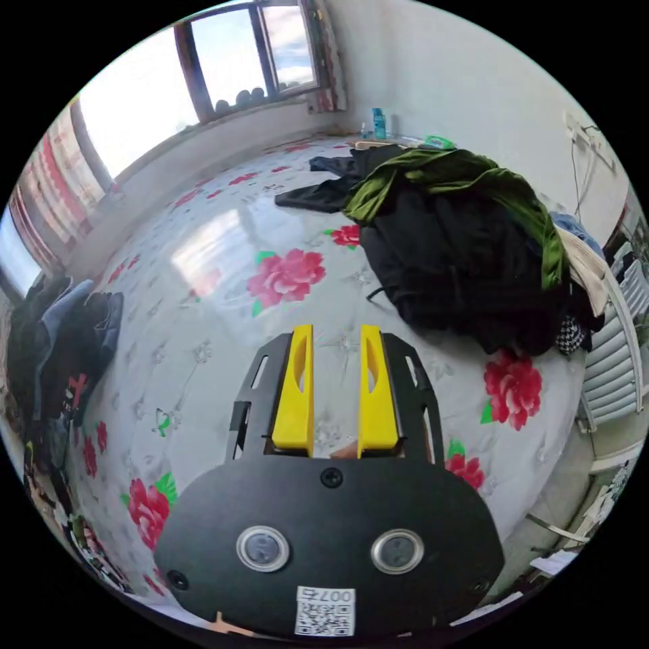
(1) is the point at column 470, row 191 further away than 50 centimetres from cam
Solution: no
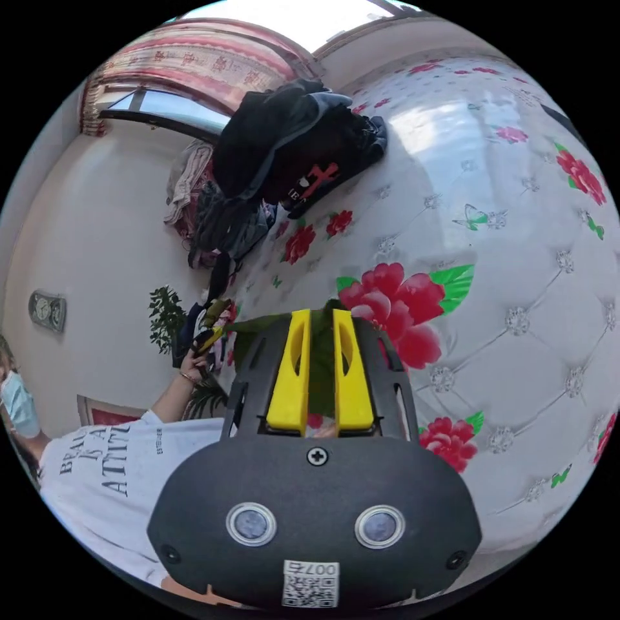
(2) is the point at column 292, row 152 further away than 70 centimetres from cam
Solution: no
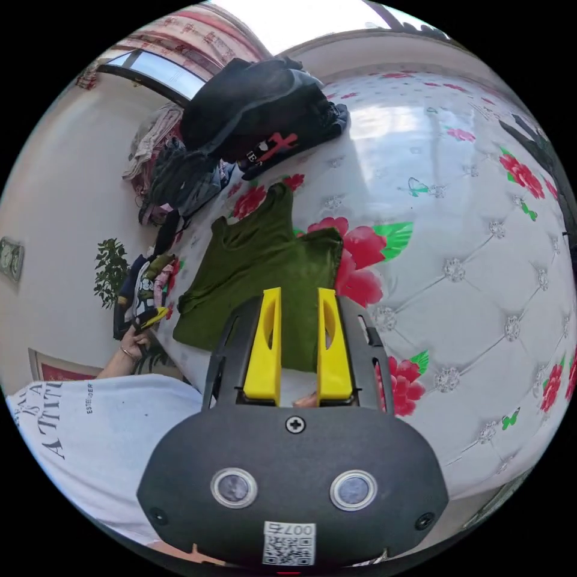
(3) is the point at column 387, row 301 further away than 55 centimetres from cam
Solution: no
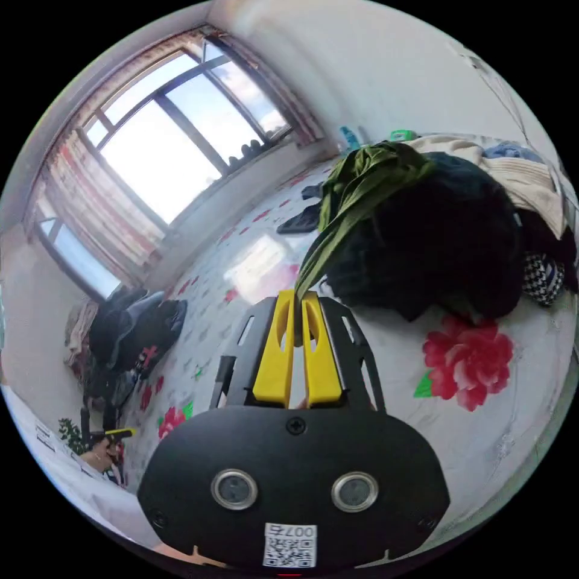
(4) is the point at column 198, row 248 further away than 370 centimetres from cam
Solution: no
